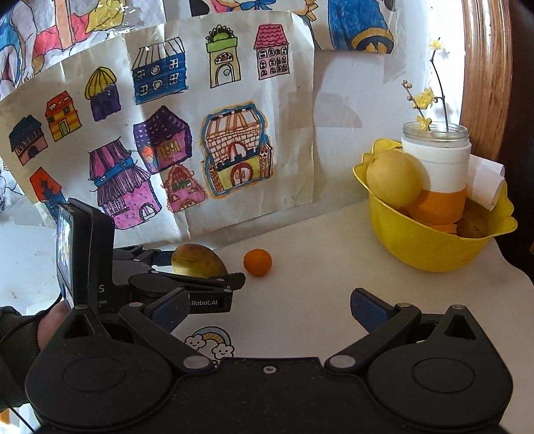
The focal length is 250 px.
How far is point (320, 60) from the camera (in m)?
0.23
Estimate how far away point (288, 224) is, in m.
0.36
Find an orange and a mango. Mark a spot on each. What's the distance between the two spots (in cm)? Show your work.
Orange: at (257, 262), depth ~ 28.9 cm
Mango: at (198, 260), depth ~ 26.8 cm
Offset across the image ~ 6.4 cm
Depth offset = 28.9 - 26.8 = 2.1 cm
Straight-line distance = sqrt(offset across the image**2 + depth offset**2) = sqrt(6.4**2 + 2.1**2) = 6.7 cm
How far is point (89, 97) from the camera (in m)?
0.17
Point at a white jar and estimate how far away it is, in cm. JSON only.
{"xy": [437, 166], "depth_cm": 19.9}
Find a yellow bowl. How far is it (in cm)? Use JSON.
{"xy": [430, 247], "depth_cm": 21.2}
